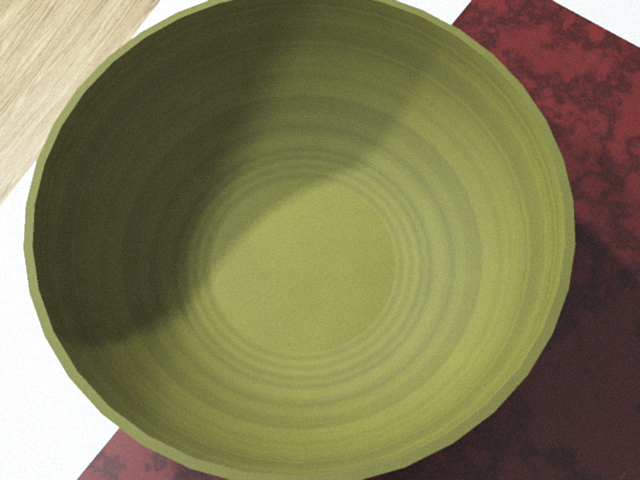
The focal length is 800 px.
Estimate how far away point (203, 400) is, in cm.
27.1
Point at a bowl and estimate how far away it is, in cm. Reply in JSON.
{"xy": [299, 237], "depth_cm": 31.0}
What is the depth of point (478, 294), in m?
0.284
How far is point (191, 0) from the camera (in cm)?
36.0
